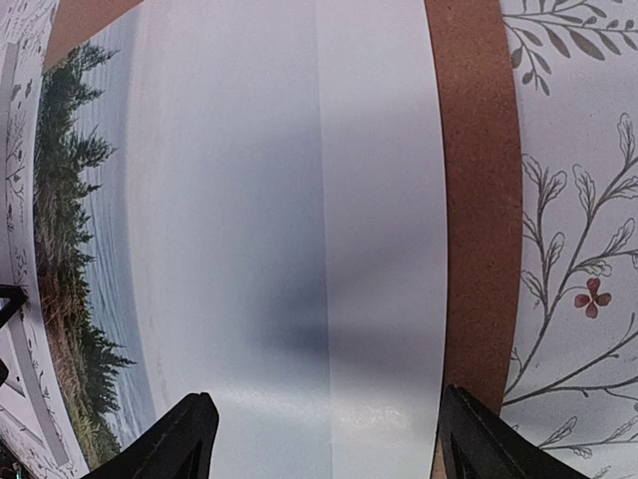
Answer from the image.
Next, the distance between point (133, 381) and point (242, 212).
A. 116 millimetres B. 68 millimetres C. 39 millimetres
Answer:
A
Measure the straight-line distance from point (202, 103) to point (467, 131).
A. 168 millimetres B. 33 millimetres C. 98 millimetres D. 57 millimetres
Answer:
C
How far back from the lens is point (294, 236)?
A. 178 millimetres B. 111 millimetres C. 70 millimetres D. 44 millimetres
Answer:
B
Estimate the true distance between point (294, 236) and point (247, 268).
A. 44 millimetres B. 22 millimetres C. 11 millimetres D. 5 millimetres
Answer:
B
